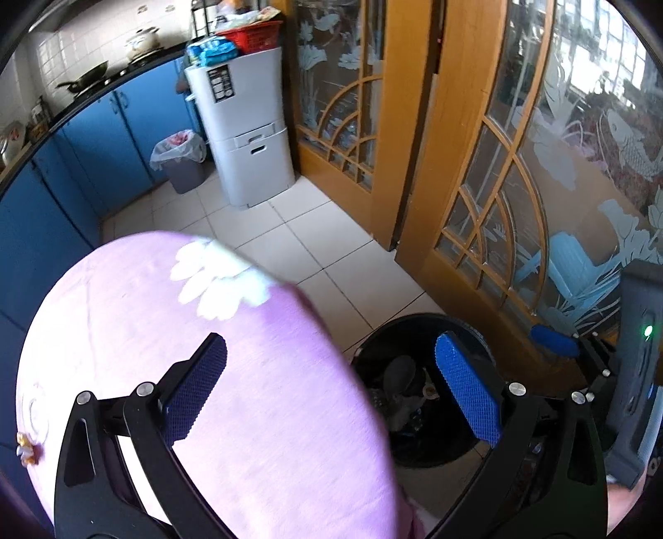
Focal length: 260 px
- What distance separates the spot at (x=491, y=315) from the camera? Answer in a sentence.
- I'd say 631 mm.
- What distance separates the spot at (x=490, y=306) from the camera? Answer in a sentence.
- I'd say 625 mm.
- What distance separates the spot at (x=230, y=284) from the camera? Answer in a sentence.
- I'd say 220 mm.
- What distance separates the spot at (x=295, y=156) from the camera? Answer in a sentence.
- I'd say 1222 mm.
- What distance separates the spot at (x=501, y=263) from the camera? Answer in a sentence.
- I'd say 547 mm.
- What distance separates the spot at (x=327, y=69) from the camera? Answer in a sentence.
- I'd say 685 mm.
